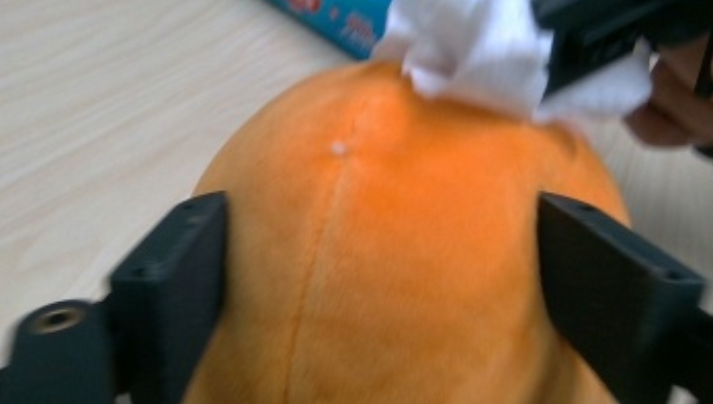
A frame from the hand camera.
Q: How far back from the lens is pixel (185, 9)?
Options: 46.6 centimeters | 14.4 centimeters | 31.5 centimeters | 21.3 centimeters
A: 31.5 centimeters
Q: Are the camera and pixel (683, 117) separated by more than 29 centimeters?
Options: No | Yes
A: No
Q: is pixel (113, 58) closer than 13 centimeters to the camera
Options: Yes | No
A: No
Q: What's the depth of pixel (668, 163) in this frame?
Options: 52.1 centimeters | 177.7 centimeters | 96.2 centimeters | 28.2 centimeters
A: 28.2 centimeters
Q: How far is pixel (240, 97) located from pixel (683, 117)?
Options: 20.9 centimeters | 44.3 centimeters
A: 20.9 centimeters
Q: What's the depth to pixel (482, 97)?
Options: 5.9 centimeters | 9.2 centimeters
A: 9.2 centimeters
